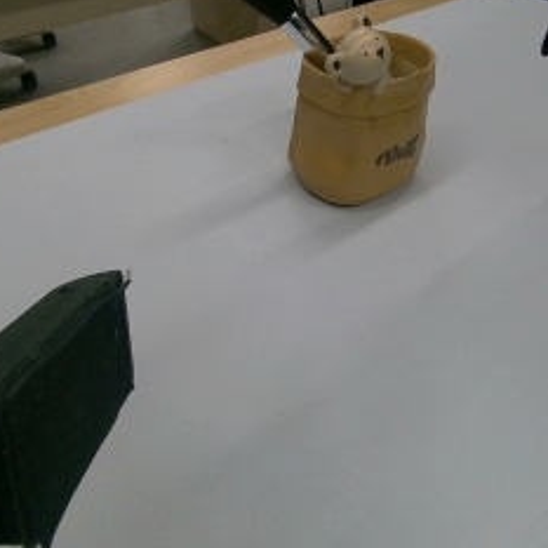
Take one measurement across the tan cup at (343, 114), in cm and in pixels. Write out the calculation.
Physical span ≈ 7.5 cm
Edge pixels: (297, 108), (425, 126)
Span in the image = sqrt((425 - 297)^2 + (126 - 108)^2) = 129 px
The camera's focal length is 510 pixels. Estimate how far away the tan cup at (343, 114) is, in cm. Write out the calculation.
Depth = focal length * physical span / span in the image = 510 * 7.5 / 129 = 29.7 cm
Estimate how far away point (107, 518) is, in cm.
18.6
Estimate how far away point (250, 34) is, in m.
1.809
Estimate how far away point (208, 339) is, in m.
0.243
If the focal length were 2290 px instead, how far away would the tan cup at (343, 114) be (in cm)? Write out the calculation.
Depth = focal length * physical span / span in the image = 2290 * 7.5 / 129 = 133.1 cm
